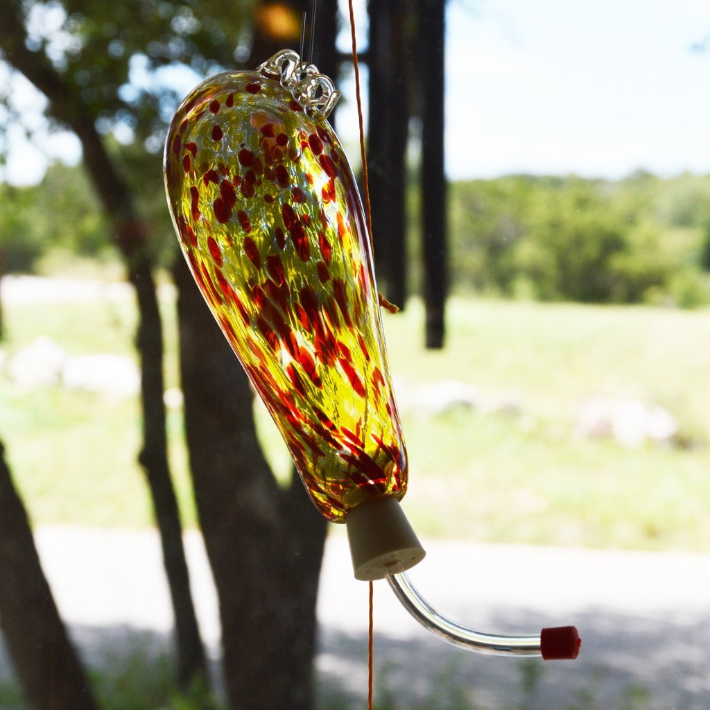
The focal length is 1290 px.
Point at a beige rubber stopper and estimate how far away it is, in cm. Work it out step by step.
Location: (381, 539)
Endpoints: (370, 500), (391, 573)
Span in the image = sqrt((391 - 370)^2 + (573 - 500)^2) = 76 px
Physical span: about 2.6 cm
Distance = focal length * physical span / span in the image = 1290 * 2.6 / 76 = 44.1 cm
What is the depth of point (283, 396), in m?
0.443
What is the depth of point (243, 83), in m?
0.443
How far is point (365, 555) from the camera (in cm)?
43.8
